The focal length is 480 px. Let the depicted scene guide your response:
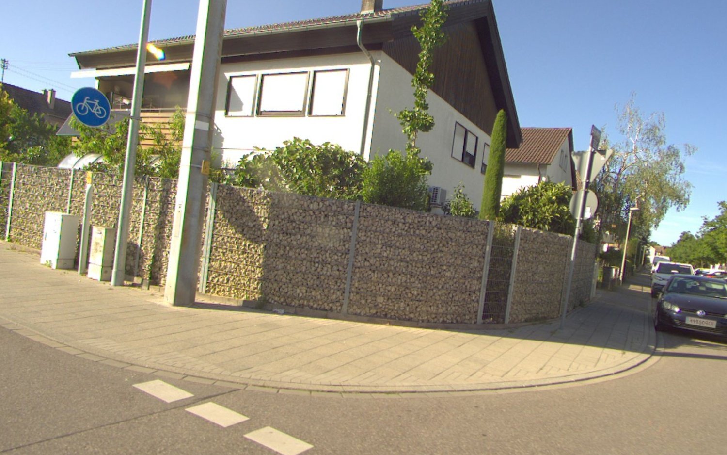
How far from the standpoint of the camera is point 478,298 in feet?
27.6

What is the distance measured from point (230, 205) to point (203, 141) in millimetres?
1170

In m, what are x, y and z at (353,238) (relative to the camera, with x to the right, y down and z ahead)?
(-0.15, 0.18, 7.77)

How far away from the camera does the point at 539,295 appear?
9.62m

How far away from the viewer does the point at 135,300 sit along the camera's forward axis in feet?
25.3

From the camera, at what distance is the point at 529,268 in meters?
9.23

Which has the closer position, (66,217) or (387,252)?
(387,252)

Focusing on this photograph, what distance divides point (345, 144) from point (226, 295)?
5.91 m

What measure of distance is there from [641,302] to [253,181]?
1742 cm

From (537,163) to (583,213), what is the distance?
21.6 meters

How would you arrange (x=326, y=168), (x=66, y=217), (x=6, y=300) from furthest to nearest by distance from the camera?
1. (x=326, y=168)
2. (x=66, y=217)
3. (x=6, y=300)

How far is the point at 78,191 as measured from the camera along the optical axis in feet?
33.3

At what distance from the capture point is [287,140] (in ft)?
45.3

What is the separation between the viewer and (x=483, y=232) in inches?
329

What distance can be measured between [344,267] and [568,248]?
572 cm

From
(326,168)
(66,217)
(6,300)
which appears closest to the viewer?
(6,300)

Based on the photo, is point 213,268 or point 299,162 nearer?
point 213,268

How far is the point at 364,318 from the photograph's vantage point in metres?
7.82

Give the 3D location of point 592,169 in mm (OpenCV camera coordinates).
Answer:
(4497, -1099, 9235)

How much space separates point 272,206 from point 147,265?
2.72 meters

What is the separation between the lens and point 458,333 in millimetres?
8047

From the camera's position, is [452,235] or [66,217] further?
[66,217]

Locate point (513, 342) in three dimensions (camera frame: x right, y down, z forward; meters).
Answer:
(2.51, 1.85, 7.87)
